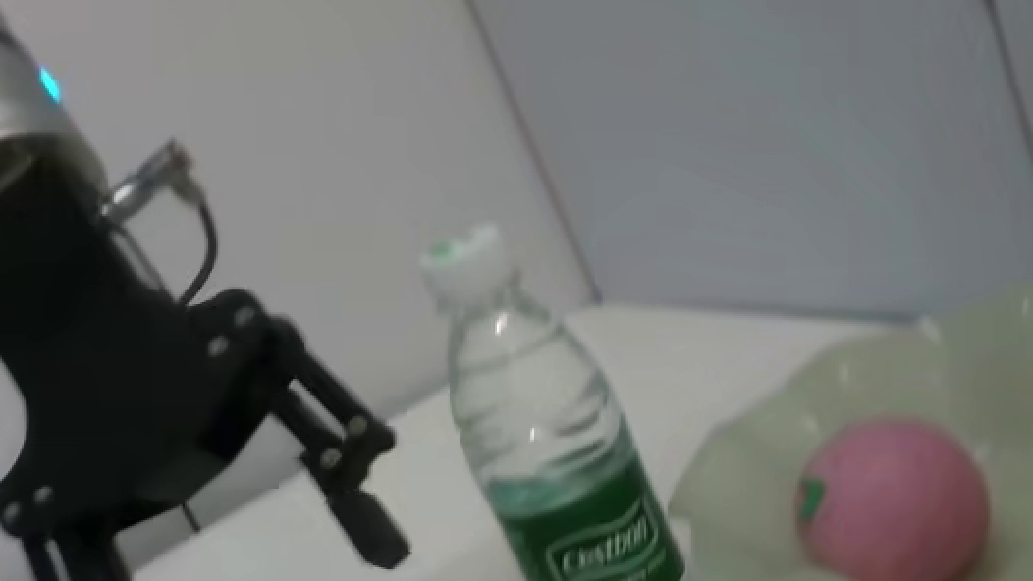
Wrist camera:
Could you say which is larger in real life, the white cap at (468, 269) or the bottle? the bottle
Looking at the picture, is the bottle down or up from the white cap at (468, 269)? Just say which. down
